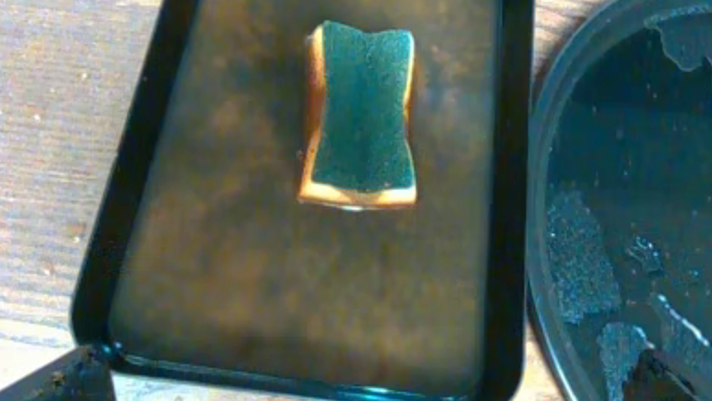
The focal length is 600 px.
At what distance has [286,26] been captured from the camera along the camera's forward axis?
1.069 feet

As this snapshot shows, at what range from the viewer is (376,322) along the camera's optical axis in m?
0.29

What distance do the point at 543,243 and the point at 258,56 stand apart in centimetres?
17.9

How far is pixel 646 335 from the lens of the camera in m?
0.30

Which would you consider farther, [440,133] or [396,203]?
[440,133]

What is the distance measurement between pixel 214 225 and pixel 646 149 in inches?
9.54

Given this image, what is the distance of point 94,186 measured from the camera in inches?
11.43

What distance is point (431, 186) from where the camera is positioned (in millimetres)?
311

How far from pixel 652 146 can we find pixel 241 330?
0.812 feet

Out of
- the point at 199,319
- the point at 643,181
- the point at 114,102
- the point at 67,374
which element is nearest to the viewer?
the point at 67,374

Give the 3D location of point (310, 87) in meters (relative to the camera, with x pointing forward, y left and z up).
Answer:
(0.306, 0.023, 0.058)

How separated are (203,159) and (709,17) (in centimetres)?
32.7

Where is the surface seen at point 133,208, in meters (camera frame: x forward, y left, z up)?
(0.280, 0.103, -0.004)

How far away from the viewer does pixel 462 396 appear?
28.3 cm

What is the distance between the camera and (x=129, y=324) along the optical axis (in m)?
0.27

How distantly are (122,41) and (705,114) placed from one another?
33.7 centimetres

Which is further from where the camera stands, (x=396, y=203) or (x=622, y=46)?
(x=622, y=46)

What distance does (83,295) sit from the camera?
24.3 centimetres

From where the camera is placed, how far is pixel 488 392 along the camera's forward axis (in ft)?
0.91

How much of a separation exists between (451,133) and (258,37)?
4.60 inches

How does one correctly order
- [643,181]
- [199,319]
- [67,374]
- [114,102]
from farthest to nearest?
[643,181] → [114,102] → [199,319] → [67,374]

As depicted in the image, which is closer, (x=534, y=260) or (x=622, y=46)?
(x=534, y=260)

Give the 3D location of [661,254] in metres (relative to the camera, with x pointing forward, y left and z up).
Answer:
(0.319, -0.165, -0.029)
